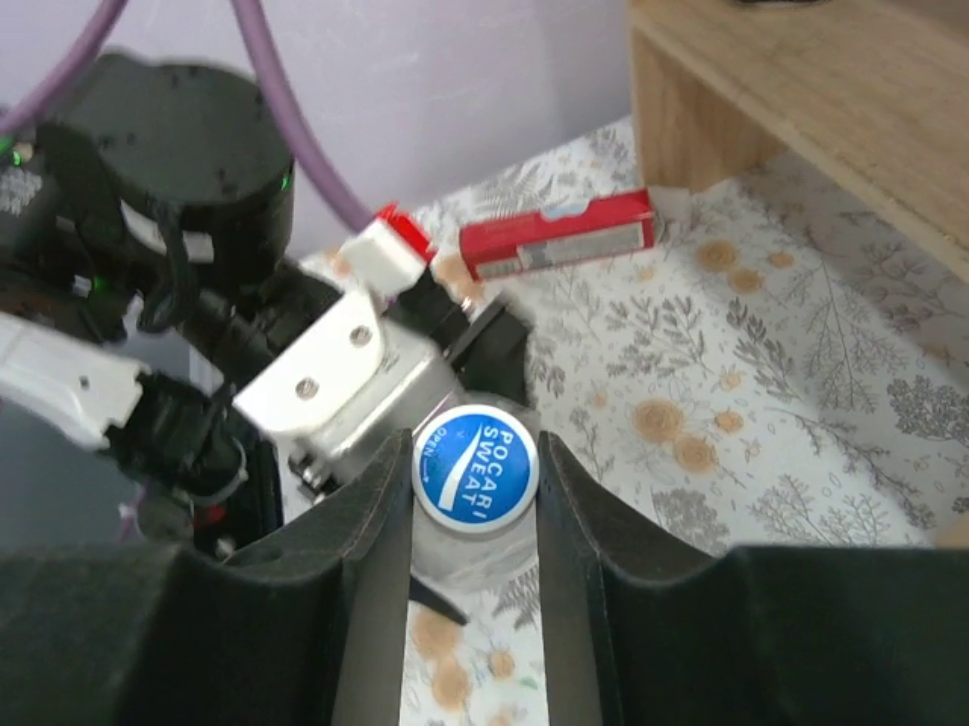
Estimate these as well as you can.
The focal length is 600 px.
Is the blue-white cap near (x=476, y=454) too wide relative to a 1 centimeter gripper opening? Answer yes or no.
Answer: Yes.
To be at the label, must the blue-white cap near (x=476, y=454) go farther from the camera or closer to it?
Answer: farther
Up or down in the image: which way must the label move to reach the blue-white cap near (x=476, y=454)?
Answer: down
